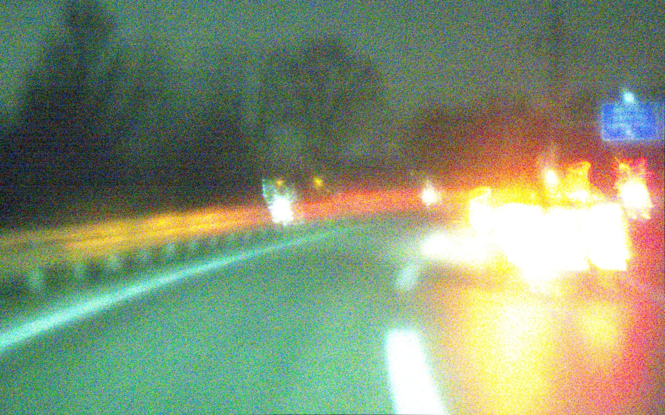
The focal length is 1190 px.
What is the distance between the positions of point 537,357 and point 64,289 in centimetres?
820

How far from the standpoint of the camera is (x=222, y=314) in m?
14.4

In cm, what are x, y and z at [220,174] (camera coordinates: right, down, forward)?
(-402, -104, 4350)

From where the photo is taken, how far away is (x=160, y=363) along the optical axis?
403 inches

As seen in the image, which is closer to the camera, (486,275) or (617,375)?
(617,375)

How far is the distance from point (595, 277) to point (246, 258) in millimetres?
10562

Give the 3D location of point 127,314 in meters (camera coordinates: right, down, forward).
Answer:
(-2.39, 1.30, 13.97)

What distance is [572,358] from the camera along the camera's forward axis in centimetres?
1088

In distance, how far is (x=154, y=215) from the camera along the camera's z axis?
115 ft

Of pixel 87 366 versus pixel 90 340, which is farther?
pixel 90 340

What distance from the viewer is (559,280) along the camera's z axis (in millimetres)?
16440

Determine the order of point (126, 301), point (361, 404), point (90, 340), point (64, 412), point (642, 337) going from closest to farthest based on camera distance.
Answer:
point (64, 412), point (361, 404), point (90, 340), point (642, 337), point (126, 301)

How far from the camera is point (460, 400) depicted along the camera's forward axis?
8.70m

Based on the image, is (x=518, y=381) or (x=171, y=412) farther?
(x=518, y=381)

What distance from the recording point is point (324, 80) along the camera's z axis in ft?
204

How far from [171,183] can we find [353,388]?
26657mm

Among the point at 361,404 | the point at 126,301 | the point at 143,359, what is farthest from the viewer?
the point at 126,301

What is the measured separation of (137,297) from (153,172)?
19635mm

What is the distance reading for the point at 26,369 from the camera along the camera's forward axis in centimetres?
979

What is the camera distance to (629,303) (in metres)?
16.3

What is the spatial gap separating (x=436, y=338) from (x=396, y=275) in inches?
349

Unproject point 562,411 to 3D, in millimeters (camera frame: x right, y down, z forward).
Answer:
(1634, 1458, 8360)

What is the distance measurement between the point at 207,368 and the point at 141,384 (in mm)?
864
